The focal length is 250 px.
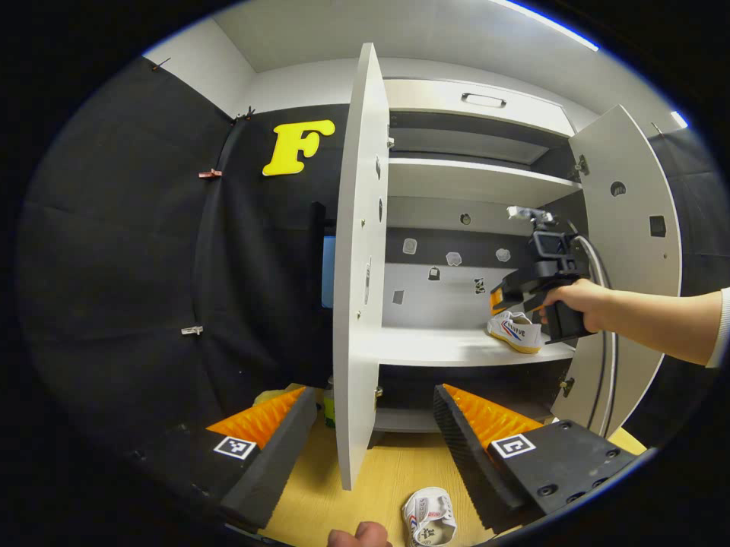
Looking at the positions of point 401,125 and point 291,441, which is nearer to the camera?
point 291,441

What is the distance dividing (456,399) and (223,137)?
1.34 meters

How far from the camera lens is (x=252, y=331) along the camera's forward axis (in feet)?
2.84

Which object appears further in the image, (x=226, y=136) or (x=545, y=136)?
(x=226, y=136)

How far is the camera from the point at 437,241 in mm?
693

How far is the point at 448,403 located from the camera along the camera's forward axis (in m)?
0.12

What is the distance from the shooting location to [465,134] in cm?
52.0

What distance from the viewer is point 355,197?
0.21 meters

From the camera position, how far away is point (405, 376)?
670mm

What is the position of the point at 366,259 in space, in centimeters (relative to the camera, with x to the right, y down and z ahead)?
(0.2, -1.8, 27.5)

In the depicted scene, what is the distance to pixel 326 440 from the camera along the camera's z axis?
20.18 inches

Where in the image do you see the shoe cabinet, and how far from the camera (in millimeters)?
(464, 103), 405 millimeters

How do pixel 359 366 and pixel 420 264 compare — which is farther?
pixel 420 264

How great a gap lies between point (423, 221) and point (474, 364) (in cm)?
47.6

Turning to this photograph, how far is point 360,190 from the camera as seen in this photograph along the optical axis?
8.77 inches

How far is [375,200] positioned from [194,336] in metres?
0.92

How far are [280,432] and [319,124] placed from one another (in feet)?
3.75

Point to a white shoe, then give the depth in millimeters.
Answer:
(517, 331), 453 millimeters

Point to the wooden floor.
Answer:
(380,472)

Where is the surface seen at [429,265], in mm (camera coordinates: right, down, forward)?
(189, -27, 699)
